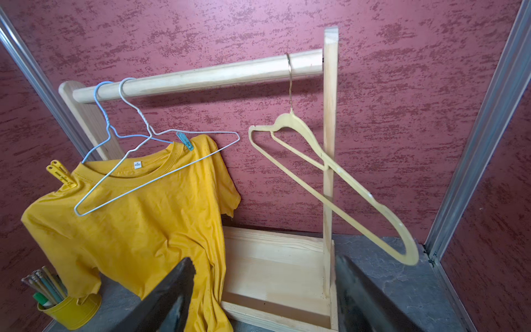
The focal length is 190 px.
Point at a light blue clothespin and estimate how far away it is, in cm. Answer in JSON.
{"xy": [185, 141], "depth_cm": 48.6}
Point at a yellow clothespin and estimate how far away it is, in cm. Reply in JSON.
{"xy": [61, 175], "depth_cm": 35.9}
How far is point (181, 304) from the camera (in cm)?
8.2
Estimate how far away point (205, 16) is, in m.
0.407
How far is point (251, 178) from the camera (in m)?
0.616
